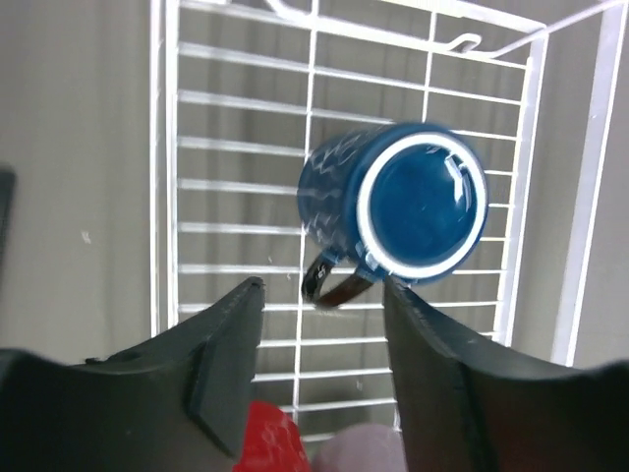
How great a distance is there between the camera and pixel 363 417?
1.141 ft

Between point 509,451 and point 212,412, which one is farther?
point 212,412

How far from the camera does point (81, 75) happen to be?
24.9 centimetres

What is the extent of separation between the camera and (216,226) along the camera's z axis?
28.7 cm

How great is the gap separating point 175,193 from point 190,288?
7.2 centimetres

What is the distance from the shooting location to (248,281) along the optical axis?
0.140 metres

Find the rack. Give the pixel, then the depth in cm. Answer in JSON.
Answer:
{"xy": [162, 148], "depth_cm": 26.9}

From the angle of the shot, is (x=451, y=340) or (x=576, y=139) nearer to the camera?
(x=451, y=340)

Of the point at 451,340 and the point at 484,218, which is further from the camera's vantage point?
the point at 484,218

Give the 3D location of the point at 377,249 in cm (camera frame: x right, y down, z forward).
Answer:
(2.8, 0.6, 18.2)

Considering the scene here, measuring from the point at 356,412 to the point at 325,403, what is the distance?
0.104 feet

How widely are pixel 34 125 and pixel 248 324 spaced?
0.225 metres

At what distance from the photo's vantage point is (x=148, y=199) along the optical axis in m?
0.272

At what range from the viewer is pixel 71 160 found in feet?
0.836

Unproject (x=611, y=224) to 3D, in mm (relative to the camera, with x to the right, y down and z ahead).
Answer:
(303, -12, 394)

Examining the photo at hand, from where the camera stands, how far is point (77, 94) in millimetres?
250

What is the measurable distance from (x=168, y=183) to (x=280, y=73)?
0.115 m

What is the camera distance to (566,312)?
258 millimetres
